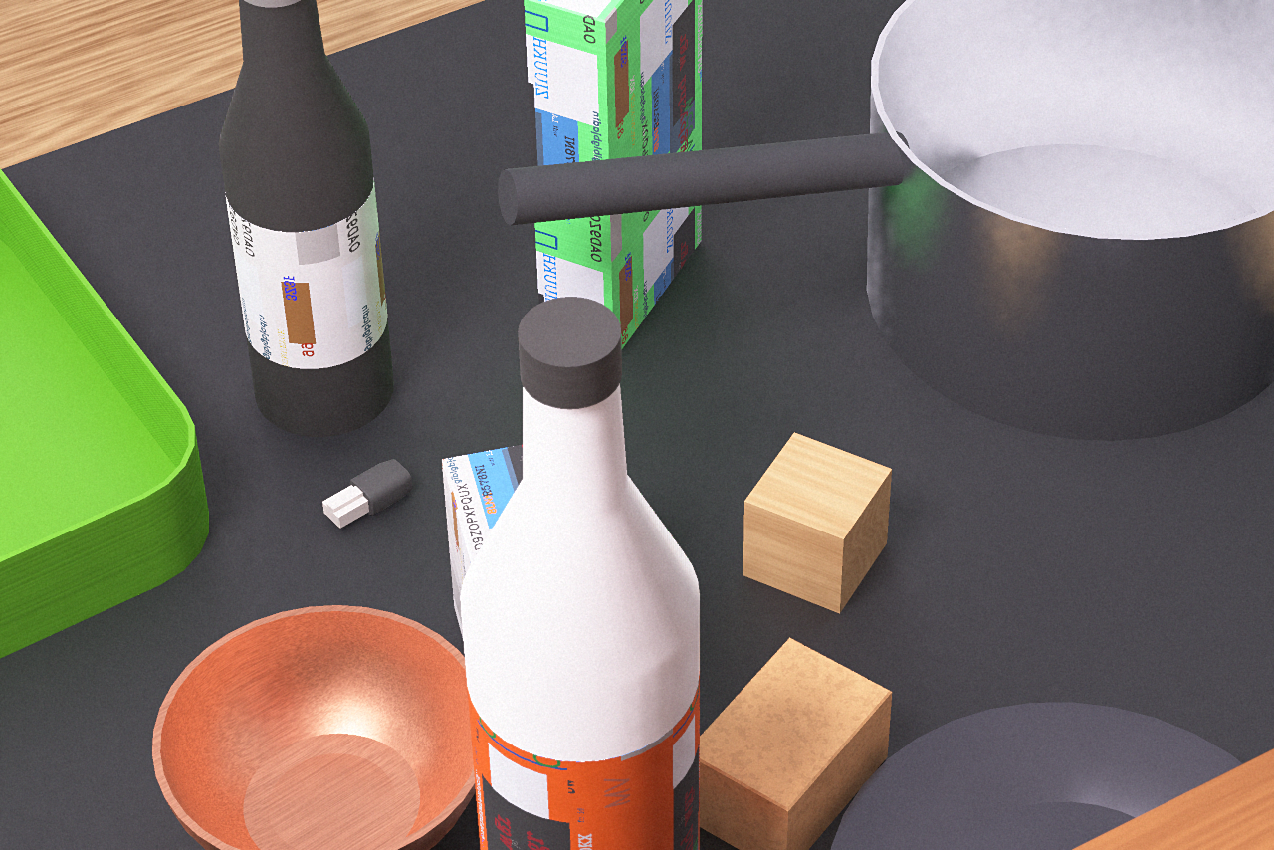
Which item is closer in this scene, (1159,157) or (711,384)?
(711,384)

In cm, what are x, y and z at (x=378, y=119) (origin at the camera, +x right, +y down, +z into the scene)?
(-12.3, -14.5, 140.6)

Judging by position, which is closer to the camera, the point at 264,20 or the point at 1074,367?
the point at 264,20

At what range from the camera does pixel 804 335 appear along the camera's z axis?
51.04 inches

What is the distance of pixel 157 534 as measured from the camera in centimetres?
117.9

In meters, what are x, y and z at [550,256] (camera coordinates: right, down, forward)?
(-0.037, -0.072, 1.260)

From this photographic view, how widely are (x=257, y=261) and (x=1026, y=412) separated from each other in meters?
0.327

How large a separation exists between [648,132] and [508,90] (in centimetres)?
19.9

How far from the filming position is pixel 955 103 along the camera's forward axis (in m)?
1.343

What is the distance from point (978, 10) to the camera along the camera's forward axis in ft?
4.312

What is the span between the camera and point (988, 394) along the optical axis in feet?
4.097

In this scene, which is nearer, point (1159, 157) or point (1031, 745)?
point (1031, 745)

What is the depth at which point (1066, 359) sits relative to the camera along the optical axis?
1.217 metres

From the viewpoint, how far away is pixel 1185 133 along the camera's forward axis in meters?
1.356

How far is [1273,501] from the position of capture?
122.2cm

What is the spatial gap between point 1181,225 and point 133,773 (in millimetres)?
534

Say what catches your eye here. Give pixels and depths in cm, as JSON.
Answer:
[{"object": "box", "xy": [790, 751], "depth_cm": 108.1}, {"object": "block", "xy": [816, 522], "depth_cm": 115.8}]

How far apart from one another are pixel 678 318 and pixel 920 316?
0.115 meters
